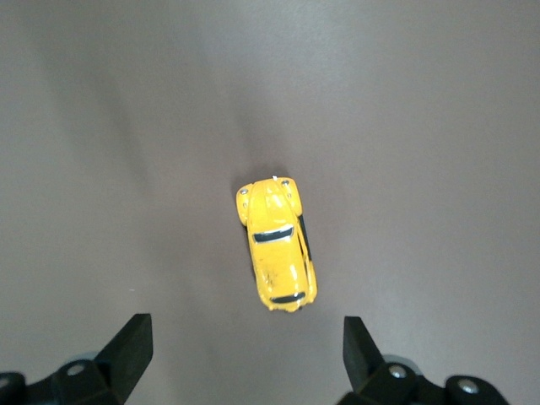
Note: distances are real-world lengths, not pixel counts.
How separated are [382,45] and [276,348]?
0.255 m

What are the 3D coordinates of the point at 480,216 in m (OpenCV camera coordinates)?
(0.164, 0.010, 0.255)

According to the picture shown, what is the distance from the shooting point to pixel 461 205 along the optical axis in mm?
254

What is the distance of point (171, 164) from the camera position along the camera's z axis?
25.7 centimetres

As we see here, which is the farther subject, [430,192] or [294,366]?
[294,366]

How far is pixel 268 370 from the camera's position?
0.281 metres

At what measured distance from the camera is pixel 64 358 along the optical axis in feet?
0.933

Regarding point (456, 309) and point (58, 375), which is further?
point (456, 309)

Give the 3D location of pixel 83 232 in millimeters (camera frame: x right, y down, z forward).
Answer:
(-155, 24, 267)

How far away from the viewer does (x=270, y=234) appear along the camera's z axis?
230 mm

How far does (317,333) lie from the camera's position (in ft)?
0.900

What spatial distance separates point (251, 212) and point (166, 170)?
3.09 inches

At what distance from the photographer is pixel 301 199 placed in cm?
25.9

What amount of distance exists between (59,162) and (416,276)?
0.991 feet

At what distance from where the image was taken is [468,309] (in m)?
0.267

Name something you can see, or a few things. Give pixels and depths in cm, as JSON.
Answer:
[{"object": "car", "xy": [275, 246], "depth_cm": 22.9}]

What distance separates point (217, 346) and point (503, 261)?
0.246 m
